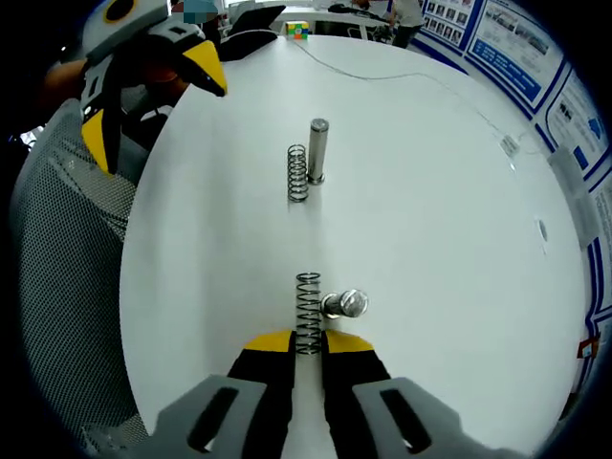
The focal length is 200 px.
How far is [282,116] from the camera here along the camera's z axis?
19.5cm

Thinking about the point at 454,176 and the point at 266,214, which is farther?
the point at 454,176

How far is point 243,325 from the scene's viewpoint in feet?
0.395

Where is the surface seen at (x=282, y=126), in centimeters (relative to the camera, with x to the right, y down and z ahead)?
(-2.8, -11.5, 18.8)

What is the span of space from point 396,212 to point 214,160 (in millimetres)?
172

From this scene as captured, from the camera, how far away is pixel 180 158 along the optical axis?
0.172m

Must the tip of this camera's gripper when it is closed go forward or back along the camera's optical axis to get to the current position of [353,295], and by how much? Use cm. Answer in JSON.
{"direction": "back", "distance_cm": 5.1}

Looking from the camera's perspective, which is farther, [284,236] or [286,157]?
[286,157]

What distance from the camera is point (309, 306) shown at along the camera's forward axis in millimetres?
126

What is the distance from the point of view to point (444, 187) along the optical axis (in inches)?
6.67

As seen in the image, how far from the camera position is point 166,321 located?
116mm

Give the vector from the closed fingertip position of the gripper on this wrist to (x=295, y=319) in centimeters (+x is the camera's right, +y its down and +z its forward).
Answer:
(-1.4, -0.7, -0.2)

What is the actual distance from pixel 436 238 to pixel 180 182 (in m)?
0.239

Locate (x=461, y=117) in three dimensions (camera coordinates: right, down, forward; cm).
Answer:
(27.4, -21.6, 23.9)

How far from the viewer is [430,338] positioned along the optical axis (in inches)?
4.68

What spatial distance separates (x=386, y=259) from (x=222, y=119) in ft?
0.757

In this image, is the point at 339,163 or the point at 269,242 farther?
the point at 339,163

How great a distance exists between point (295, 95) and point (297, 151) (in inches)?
4.43

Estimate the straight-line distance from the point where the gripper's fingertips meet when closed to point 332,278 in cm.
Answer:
3.6

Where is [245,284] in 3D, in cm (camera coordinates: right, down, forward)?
(-4.4, 3.3, 13.1)

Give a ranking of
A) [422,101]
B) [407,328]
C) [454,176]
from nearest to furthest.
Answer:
[407,328], [454,176], [422,101]

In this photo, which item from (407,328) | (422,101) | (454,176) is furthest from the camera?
(422,101)

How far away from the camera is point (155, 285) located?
0.410 ft

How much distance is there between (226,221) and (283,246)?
0.164 ft

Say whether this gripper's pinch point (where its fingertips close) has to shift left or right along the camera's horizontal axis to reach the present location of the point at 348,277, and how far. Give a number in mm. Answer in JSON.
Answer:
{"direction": "right", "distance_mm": 23}

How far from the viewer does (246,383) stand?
0.169 ft

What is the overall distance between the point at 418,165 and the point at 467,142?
14.2 centimetres
